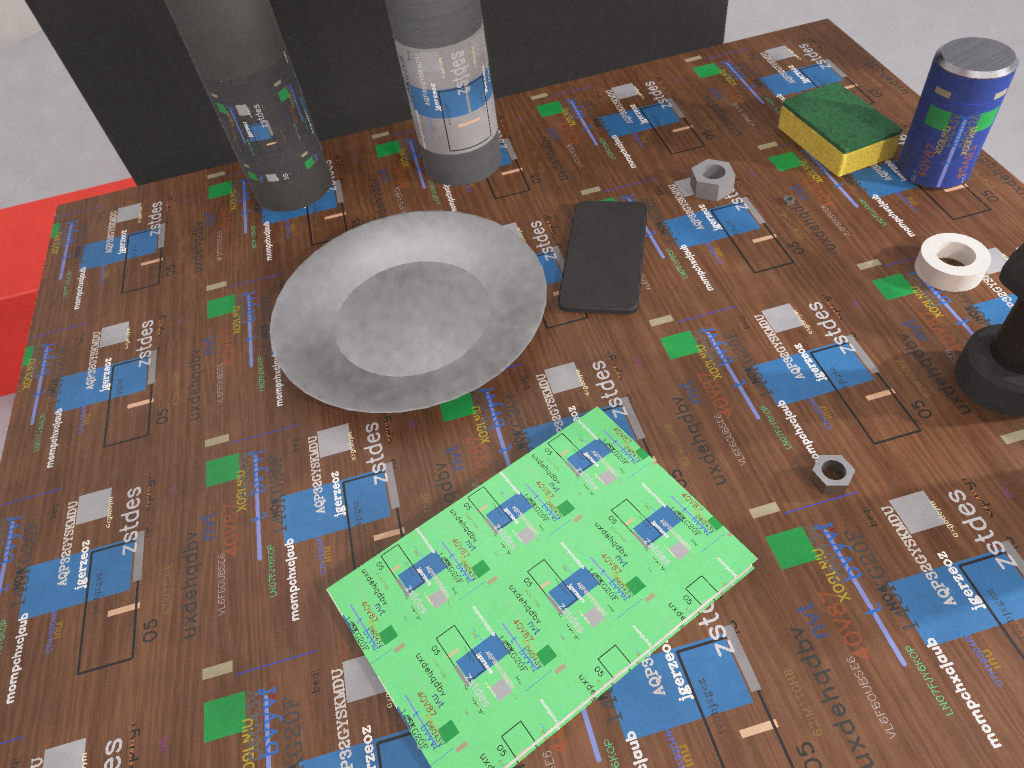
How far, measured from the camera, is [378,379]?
0.647 metres

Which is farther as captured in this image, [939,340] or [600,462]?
[939,340]

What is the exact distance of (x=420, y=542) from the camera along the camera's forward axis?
53.4cm

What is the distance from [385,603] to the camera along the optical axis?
1.668 feet

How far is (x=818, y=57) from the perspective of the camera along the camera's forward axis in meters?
0.895

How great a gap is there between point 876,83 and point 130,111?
3.331 ft

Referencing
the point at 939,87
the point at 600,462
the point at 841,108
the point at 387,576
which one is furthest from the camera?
the point at 841,108

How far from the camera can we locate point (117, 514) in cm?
59.7

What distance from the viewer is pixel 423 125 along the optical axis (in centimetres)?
77.0

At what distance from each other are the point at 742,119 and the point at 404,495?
57.3 centimetres

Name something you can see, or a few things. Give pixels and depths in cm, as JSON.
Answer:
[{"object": "nut", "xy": [712, 180], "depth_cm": 74.2}, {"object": "sponge", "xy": [839, 128], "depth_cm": 75.0}]

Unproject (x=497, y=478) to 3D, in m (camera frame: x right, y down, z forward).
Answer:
(-0.011, 0.071, 0.560)

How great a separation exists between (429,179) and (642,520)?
480 mm

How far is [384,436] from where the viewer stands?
616 mm

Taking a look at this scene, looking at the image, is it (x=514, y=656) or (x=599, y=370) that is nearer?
(x=514, y=656)

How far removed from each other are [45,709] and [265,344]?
0.332 meters

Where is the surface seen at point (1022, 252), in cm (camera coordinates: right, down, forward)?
(34.0, -8.8, 49.7)

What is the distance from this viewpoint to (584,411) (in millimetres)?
609
